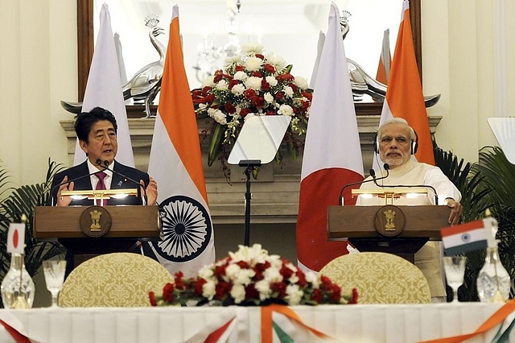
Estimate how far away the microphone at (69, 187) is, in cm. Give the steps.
Opposite edges: (51, 194), (105, 186)
Physical span across the line of sight: about 26.2 cm
Span in pixels = sqrt((105 - 51)^2 + (194 - 186)^2) = 55 px
Focal length: about 1630 px
Distance from the camera = focal length * physical span / span in pixels = 1630 * 26.2 / 55 = 776.5 cm
